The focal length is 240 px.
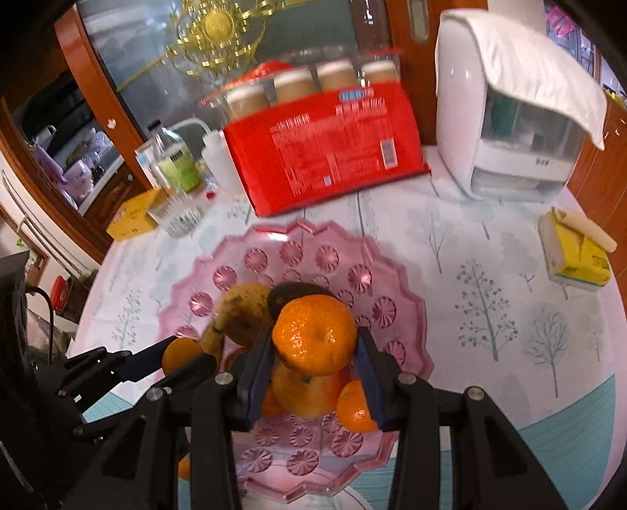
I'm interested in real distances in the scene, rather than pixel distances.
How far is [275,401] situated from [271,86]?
0.374m

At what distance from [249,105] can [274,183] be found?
0.393 feet

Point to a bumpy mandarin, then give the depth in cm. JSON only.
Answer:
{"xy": [314, 334], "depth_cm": 10.6}

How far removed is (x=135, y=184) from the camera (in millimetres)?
1160

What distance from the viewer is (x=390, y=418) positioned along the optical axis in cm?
6.4

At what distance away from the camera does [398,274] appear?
203mm

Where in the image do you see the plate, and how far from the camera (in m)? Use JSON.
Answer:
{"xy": [396, 283], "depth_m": 0.205}

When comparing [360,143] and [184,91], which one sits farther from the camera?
[184,91]

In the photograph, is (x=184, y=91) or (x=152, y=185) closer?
(x=184, y=91)

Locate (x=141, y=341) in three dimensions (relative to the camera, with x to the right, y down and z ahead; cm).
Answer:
(-27.6, 11.4, 29.8)

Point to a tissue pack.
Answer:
(576,251)

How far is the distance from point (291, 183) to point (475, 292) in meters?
0.279

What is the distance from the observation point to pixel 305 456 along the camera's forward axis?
0.158m

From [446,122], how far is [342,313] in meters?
0.358

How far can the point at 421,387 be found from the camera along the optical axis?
71 mm

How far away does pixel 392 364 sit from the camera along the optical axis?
88 mm

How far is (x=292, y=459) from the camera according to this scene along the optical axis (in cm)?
15.6

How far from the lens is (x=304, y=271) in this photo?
0.884ft

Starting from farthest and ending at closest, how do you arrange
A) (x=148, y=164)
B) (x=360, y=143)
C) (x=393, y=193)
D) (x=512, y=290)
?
(x=148, y=164)
(x=393, y=193)
(x=360, y=143)
(x=512, y=290)

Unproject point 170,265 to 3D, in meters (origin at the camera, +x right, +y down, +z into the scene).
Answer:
(-0.254, -0.007, 0.368)
